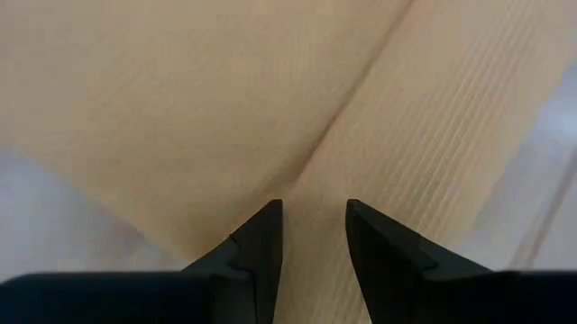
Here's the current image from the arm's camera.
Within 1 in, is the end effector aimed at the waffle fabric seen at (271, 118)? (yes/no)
No
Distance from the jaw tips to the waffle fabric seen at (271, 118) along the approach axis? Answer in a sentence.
That'd be 1 in.
